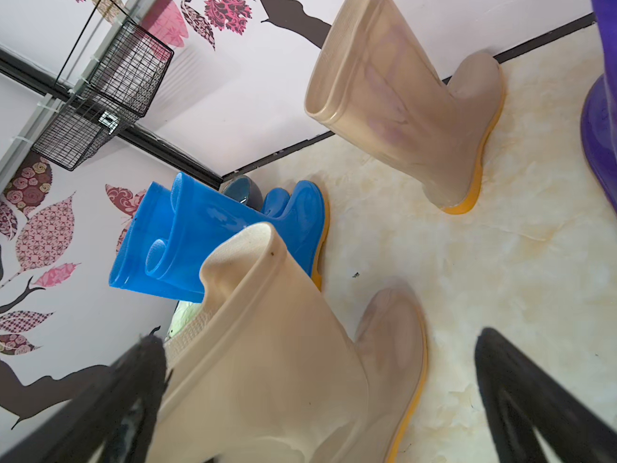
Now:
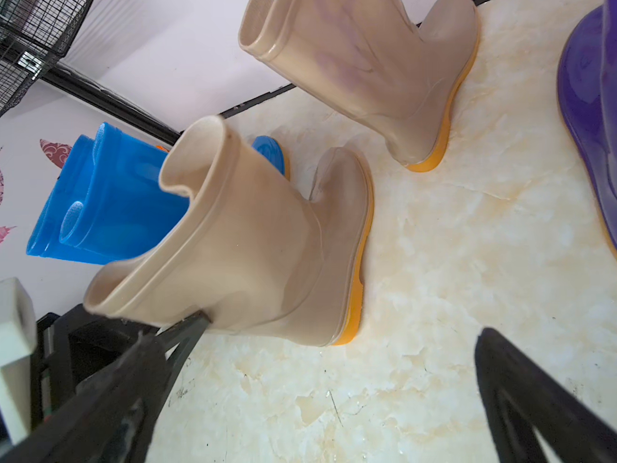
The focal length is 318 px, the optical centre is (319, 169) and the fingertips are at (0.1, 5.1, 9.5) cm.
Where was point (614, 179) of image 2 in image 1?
out of view
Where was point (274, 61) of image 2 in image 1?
[334, 125]
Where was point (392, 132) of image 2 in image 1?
[430, 179]
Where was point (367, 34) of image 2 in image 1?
[404, 97]
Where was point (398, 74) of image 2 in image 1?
[433, 129]
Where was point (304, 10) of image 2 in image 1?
[358, 84]
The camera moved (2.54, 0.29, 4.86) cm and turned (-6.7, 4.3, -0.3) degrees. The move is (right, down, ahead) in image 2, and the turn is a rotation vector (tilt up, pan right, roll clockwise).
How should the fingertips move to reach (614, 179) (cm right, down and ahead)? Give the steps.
Match in image 1: out of view, so can't triangulate
Depth: about 21.2 cm
Right of the camera = (x - centre x) * depth / focal length = (614 - 319) * 21.2 / 318 = 19.7 cm
Down from the camera = (y - centre y) * depth / focal length = (179 - 169) * 21.2 / 318 = 0.7 cm
From the fingertips = (right, down, depth) - fingertips = (19.7, 0.7, 21.2) - (0.1, 5.1, 9.5) = (19.6, -4.4, 11.7) cm
Would closing now pinch that exact spot? no
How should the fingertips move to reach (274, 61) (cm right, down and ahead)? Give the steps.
Match in image 1: (334, 125)
Lens distortion: small
With the camera's turn undone = (334, 125) rotated by (6.7, -4.3, 0.3) degrees = (310, 86)
Disparity in x = 310 - 274 = 36 px
Pixels from centre = 310 - 319 = -9 px
Depth = (focal length * move right - pixels from centre * move ahead) / disparity = (318 * 2.54 - (-9) * 4.86) / 36 = (807.72 - (-43.74)) / 36 = 851.46 / 36 = 23.7 cm
Right of the camera: about -3.4 cm
Down from the camera: about -7.5 cm
From the fingertips = (right, down, depth) - fingertips = (-3.4, -7.5, 23.7) - (0.1, 5.1, 9.5) = (-3.5, -12.6, 14.2) cm
Would closing now pinch that exact spot? no
